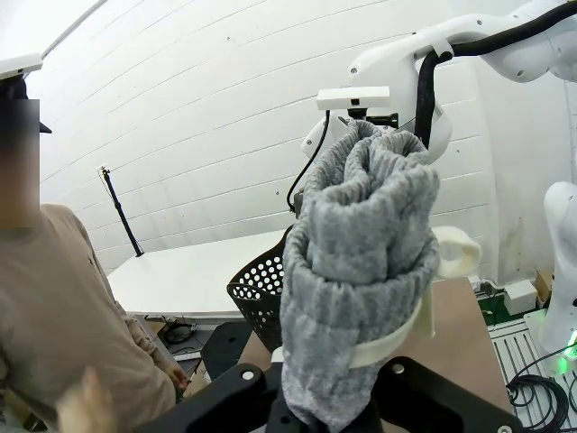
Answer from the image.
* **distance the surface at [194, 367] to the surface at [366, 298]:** 2.05 m
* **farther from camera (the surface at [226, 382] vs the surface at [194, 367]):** The surface at [194, 367]
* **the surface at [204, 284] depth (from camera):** 1.19 m
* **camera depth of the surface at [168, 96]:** 1.74 m
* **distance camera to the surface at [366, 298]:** 0.07 m
